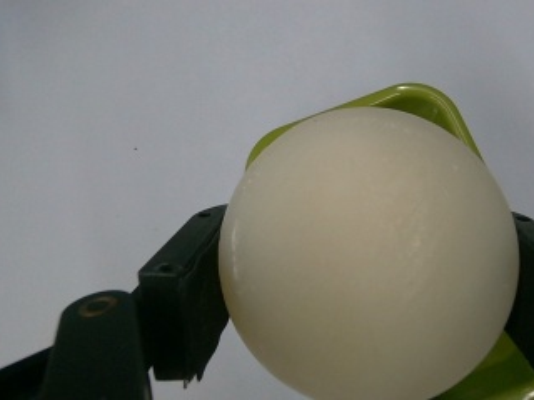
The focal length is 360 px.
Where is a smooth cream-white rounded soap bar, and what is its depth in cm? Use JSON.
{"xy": [369, 247], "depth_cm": 7.0}
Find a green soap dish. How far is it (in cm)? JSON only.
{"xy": [503, 379], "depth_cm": 13.2}
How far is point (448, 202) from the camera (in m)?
0.072
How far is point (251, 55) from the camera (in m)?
0.204
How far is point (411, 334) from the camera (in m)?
0.070
